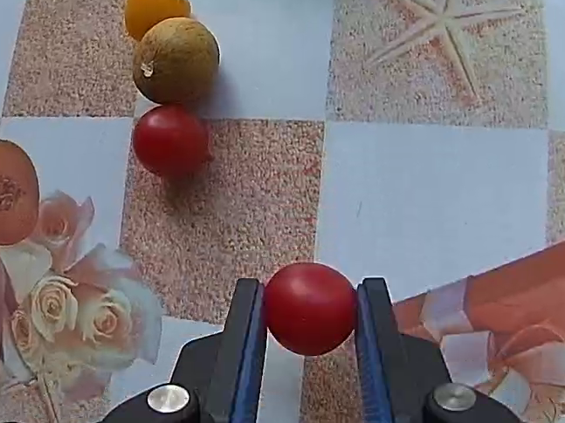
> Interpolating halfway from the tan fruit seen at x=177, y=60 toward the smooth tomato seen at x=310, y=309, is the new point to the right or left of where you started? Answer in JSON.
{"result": "right"}
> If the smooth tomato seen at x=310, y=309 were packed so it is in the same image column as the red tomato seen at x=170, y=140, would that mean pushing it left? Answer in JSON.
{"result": "yes"}
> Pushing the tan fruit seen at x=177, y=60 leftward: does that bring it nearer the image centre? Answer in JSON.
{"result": "no"}
